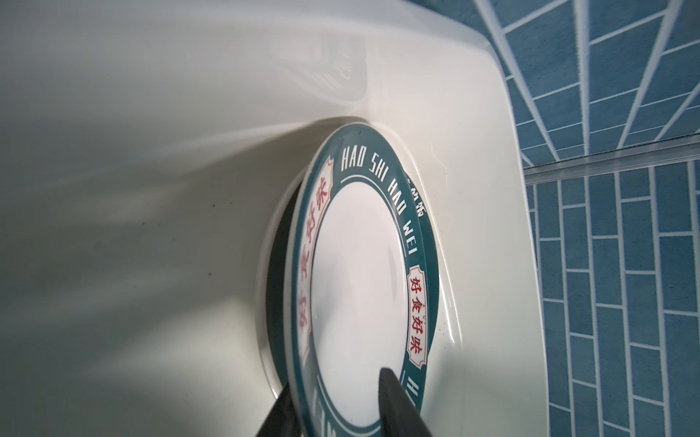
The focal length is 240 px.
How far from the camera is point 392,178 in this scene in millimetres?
177

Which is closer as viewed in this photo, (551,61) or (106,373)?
(106,373)

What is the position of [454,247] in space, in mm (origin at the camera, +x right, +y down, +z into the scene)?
(112, 8, 241)

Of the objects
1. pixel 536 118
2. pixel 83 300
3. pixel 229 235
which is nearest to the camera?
pixel 83 300

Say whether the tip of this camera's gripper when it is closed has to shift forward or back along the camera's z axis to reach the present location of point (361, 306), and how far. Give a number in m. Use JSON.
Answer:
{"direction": "forward", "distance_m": 0.065}

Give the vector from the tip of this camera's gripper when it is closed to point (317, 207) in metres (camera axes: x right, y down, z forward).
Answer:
(-0.009, -0.063, 0.008)

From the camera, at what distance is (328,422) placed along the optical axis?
129 mm

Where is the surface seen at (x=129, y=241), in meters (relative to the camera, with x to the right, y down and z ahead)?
(-0.073, 0.001, 0.085)

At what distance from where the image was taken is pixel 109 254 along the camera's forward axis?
0.081 meters

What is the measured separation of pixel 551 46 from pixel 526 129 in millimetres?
179

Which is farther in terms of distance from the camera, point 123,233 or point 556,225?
point 556,225

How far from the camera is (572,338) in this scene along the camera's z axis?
517mm

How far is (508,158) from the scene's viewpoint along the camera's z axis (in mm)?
189

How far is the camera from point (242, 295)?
0.379 ft

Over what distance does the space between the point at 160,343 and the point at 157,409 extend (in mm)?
23

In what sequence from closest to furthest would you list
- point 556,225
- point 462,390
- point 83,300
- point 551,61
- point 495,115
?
point 83,300, point 495,115, point 551,61, point 462,390, point 556,225

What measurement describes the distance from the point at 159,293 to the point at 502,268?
26.1 centimetres

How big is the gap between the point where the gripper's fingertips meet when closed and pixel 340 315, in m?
0.048

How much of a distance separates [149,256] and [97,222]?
0.058ft

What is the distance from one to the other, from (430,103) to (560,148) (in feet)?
1.369

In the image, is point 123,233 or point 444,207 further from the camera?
point 444,207

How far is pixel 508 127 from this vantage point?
0.174 metres

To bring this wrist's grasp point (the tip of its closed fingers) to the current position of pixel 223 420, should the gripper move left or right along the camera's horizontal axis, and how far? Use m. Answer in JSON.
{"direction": "left", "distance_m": 0.051}

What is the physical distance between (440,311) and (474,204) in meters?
0.114

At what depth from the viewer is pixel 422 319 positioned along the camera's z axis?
216mm

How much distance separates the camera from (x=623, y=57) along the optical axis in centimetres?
19.9

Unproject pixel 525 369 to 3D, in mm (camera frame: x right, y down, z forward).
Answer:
(185, 121, 244)
